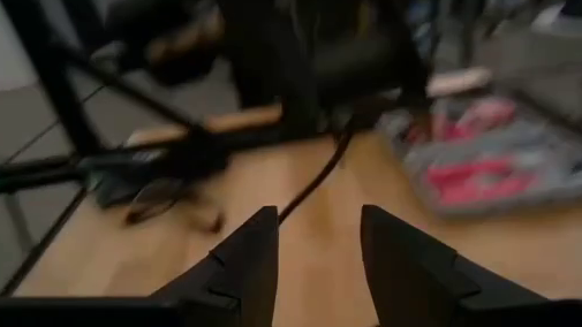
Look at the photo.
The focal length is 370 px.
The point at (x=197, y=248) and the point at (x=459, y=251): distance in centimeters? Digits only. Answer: 28.7
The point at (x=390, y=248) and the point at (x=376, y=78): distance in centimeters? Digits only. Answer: 10.7
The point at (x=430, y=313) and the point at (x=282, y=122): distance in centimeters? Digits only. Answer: 61.8
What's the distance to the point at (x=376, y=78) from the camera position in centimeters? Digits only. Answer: 17.0
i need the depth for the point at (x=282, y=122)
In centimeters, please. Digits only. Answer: 67.4
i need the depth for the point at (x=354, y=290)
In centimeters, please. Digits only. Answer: 35.5
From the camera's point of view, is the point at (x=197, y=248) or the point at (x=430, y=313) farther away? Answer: point at (x=197, y=248)
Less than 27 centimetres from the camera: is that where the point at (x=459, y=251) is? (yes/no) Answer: No
